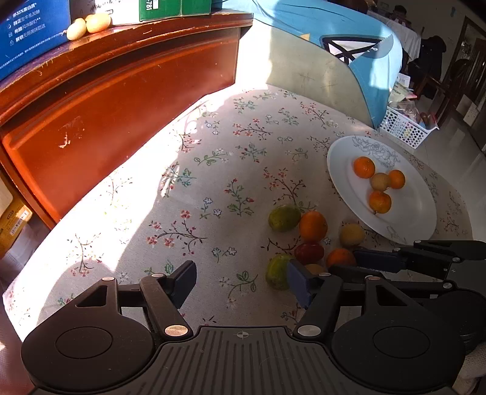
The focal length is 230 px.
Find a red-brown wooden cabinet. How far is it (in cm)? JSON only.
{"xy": [121, 100], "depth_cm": 22.5}
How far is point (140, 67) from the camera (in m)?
0.218
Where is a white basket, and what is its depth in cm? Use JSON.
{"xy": [404, 128], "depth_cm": 97.6}
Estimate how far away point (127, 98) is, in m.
0.231
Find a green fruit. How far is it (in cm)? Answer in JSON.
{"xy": [275, 271], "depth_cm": 18.4}
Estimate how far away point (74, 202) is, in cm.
22.6
